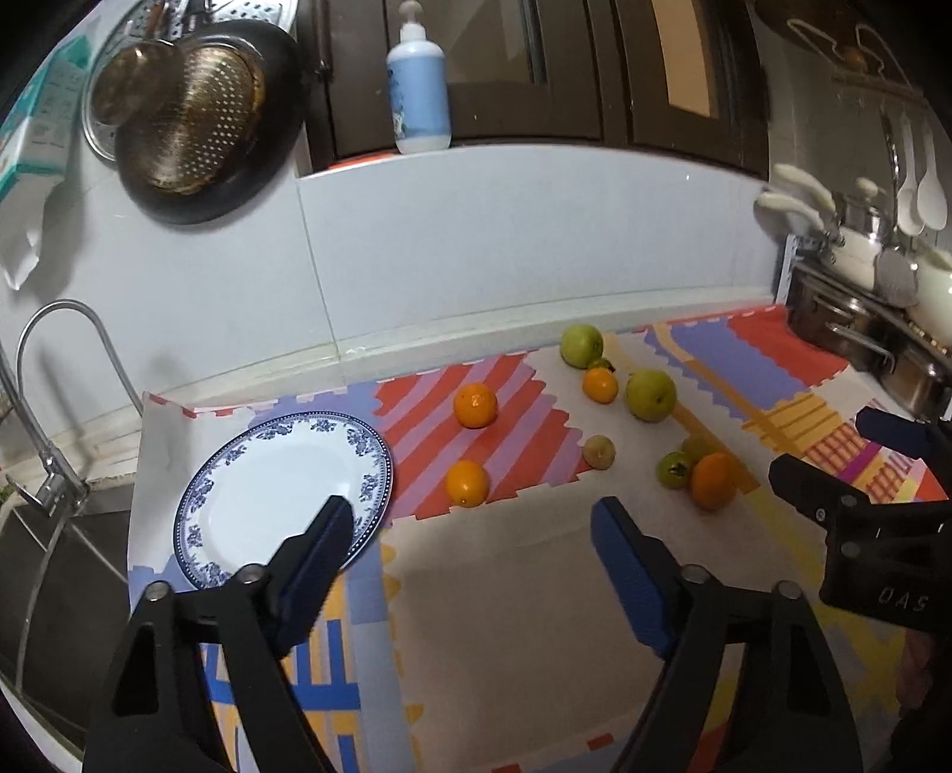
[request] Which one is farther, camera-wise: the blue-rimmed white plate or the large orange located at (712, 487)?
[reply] blue-rimmed white plate
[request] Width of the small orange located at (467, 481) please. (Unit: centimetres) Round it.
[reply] 3
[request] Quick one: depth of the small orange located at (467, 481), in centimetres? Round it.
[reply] 26
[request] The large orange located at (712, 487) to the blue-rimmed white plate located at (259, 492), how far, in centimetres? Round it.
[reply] 37
